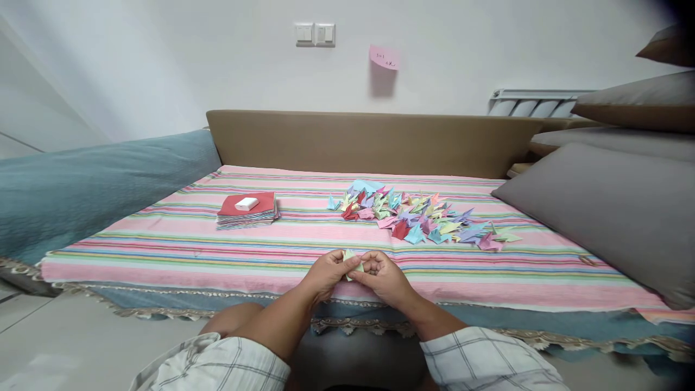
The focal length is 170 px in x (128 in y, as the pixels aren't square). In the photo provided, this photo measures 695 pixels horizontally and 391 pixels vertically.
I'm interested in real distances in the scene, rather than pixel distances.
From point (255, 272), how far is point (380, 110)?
40.27 inches

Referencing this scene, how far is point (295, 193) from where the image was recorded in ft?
2.301

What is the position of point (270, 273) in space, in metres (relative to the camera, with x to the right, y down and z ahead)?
(-0.147, 0.212, 0.363)

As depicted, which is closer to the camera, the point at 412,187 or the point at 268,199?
the point at 268,199

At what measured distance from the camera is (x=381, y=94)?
83.6 centimetres

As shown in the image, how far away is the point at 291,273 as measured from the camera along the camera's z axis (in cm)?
36.0

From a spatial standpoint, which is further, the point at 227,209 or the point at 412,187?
the point at 412,187

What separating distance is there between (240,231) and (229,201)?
124 mm

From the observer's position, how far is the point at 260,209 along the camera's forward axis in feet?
1.569

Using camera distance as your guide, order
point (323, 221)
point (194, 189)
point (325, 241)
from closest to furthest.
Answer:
point (325, 241)
point (323, 221)
point (194, 189)

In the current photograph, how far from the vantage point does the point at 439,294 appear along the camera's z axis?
0.348 m

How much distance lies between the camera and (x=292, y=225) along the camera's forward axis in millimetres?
498

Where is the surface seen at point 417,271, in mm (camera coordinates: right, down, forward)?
(164, 211, 367)

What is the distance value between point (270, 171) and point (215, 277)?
1.948ft

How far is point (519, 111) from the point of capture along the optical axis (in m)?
0.848

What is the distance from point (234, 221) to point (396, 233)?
1.397 ft

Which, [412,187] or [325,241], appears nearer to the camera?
[325,241]

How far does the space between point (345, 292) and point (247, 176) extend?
68.7cm

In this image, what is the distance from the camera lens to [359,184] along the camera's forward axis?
0.701 m

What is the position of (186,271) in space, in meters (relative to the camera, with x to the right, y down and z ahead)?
(-0.331, 0.214, 0.372)

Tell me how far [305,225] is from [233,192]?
0.379 m

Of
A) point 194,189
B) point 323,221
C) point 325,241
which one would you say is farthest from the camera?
point 194,189

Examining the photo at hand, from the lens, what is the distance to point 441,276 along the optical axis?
356 millimetres
